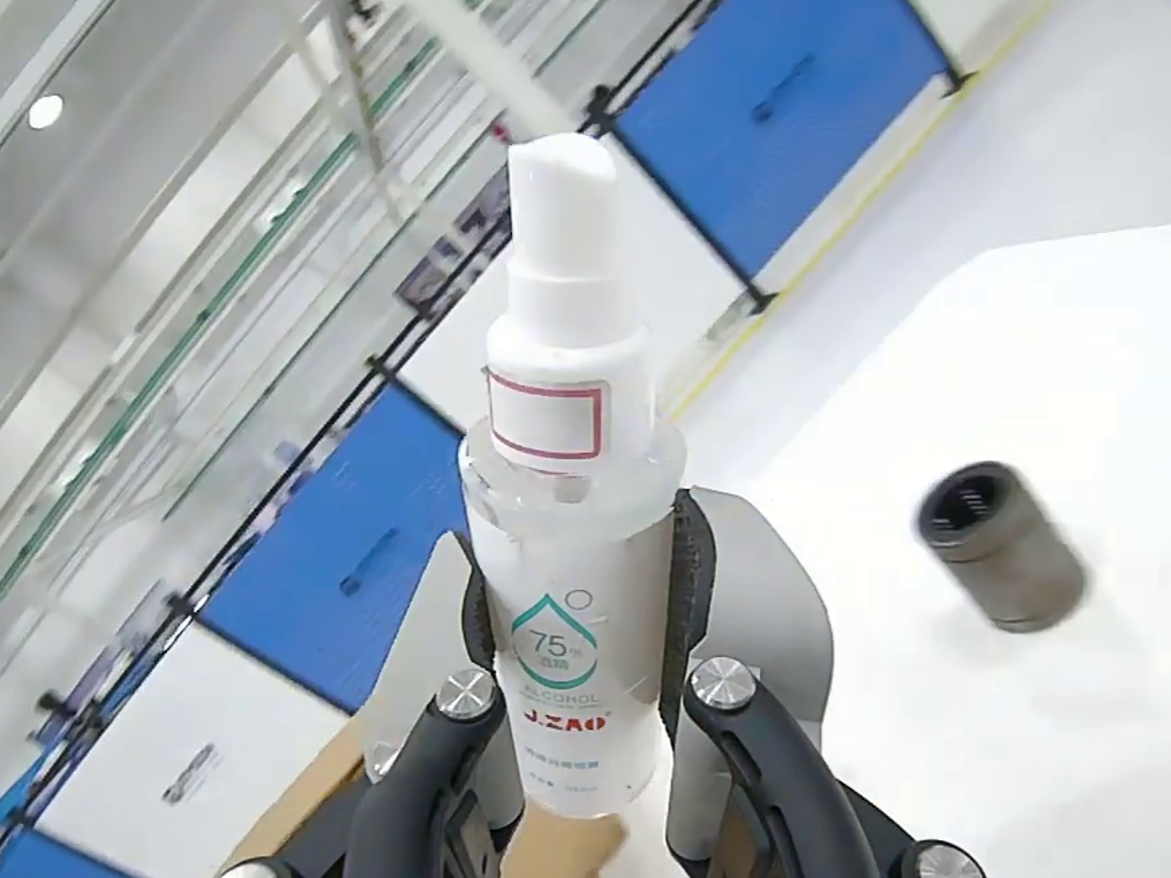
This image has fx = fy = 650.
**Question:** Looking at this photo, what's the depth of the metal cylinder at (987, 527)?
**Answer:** Its depth is about 10.9 in.

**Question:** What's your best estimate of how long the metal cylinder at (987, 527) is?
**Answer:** Estimated 3.4 in.

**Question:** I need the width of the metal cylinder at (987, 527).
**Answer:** Best guess: 1.9 in.

